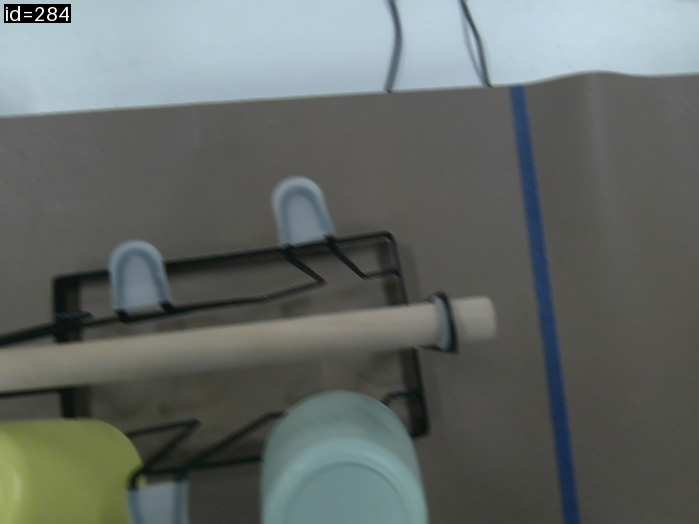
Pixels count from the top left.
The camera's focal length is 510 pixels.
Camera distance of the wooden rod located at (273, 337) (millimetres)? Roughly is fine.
approximately 161 millimeters
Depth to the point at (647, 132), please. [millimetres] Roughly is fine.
approximately 357 millimeters
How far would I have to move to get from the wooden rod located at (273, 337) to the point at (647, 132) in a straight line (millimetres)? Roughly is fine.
approximately 327 millimeters
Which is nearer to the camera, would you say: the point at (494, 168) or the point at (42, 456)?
the point at (42, 456)
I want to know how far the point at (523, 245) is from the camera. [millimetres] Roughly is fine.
approximately 347 millimeters
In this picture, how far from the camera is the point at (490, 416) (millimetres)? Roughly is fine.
approximately 330 millimeters
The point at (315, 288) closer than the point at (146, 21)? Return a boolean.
true
